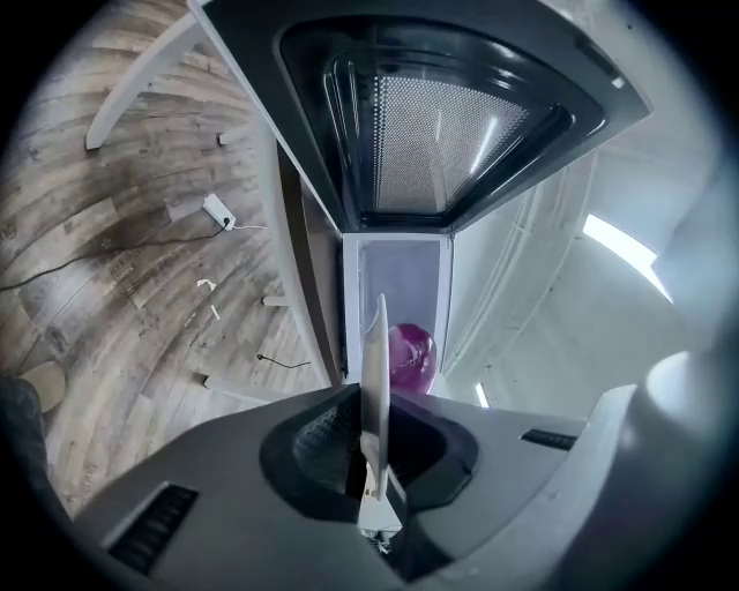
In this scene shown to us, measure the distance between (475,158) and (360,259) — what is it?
0.264m

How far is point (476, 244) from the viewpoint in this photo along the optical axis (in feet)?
7.412

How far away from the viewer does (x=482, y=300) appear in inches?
105.16

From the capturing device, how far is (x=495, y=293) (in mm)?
2366

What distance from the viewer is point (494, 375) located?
2.891m

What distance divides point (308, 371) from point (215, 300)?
1629 mm

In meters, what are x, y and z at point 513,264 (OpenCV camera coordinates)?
(2.056, -0.429, 2.067)

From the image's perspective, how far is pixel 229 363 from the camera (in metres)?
0.810

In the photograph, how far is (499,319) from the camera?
271.5cm

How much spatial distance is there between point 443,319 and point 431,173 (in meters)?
0.297

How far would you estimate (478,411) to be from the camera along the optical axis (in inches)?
2.43

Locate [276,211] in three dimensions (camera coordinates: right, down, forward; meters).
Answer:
(-0.119, -0.107, 0.196)

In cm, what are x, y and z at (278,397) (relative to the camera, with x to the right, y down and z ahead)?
(-36.8, 41.8, 60.1)

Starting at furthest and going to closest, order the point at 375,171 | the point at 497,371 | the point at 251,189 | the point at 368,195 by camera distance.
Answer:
the point at 497,371
the point at 251,189
the point at 368,195
the point at 375,171

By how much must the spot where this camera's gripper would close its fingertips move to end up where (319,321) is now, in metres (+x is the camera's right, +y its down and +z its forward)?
(-0.094, -0.008, 0.180)

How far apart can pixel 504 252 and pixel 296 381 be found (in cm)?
320.9

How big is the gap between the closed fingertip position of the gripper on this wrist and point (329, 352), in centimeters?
24.7

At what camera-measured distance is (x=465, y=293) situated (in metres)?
2.785

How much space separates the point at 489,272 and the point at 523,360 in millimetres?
1666

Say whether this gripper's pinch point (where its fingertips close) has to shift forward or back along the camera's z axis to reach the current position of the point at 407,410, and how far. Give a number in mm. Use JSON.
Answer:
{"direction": "back", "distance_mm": 37}

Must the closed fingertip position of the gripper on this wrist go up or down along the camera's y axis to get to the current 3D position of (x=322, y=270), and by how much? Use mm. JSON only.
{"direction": "up", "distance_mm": 92}

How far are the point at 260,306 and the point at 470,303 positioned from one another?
10.302 feet

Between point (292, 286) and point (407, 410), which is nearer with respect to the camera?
point (407, 410)

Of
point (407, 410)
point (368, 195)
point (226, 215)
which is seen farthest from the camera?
point (226, 215)

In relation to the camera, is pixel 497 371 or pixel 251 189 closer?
pixel 251 189

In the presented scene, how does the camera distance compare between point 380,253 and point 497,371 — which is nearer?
point 380,253

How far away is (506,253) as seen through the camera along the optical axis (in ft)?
6.871
